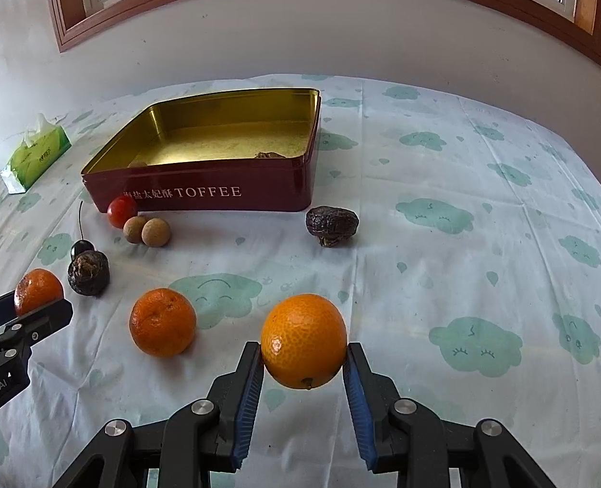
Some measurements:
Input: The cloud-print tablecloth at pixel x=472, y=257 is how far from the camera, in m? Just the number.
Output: 0.208
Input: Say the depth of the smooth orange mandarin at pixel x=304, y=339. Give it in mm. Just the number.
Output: 101
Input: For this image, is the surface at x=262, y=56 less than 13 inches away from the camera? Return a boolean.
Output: false
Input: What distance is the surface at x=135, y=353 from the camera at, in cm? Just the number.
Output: 16.5
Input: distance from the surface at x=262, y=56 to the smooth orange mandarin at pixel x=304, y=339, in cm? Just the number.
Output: 69.9
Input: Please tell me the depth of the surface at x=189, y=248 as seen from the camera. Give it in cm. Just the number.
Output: 22.6
